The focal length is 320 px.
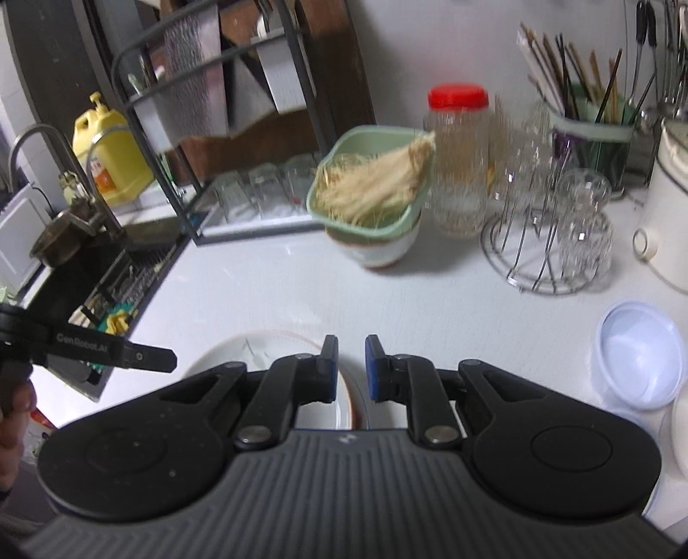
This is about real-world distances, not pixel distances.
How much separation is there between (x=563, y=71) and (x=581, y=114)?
7.4 cm

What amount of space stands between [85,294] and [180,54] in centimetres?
87.6

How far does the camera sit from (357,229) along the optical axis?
0.32 meters

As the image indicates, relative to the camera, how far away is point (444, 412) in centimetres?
6.3

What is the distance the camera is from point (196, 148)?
0.52 meters

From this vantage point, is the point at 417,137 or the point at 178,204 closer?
the point at 417,137

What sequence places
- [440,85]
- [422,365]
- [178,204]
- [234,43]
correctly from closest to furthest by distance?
[422,365] < [234,43] < [440,85] < [178,204]

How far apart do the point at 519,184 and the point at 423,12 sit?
299 millimetres

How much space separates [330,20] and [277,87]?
0.15 meters

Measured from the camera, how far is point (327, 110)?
1.361 ft

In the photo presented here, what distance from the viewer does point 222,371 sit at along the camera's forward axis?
82mm

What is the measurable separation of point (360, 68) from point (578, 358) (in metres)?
0.46

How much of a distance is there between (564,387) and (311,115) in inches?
16.14

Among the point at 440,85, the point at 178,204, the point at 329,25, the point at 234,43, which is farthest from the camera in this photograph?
the point at 178,204

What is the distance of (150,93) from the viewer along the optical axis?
342 mm

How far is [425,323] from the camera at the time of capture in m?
0.33

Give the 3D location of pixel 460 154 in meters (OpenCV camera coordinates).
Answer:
(0.135, -0.132, 0.354)

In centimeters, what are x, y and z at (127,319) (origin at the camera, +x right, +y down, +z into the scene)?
(-39.0, 10.0, 45.6)

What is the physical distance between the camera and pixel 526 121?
0.36 m

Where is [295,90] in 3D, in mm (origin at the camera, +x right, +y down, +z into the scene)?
(-65, -212, 347)

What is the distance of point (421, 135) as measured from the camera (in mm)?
330

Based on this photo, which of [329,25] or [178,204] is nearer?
[329,25]

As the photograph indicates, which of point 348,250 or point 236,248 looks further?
point 236,248
